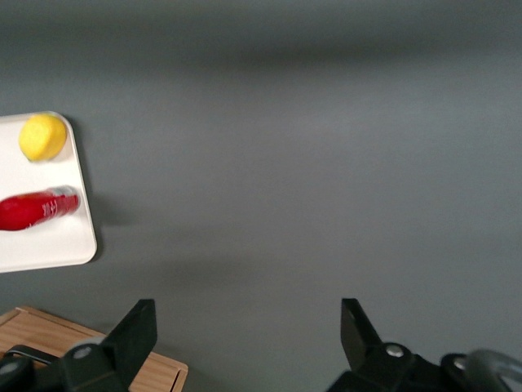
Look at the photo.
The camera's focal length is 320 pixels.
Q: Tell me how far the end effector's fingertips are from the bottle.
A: 43.2 cm
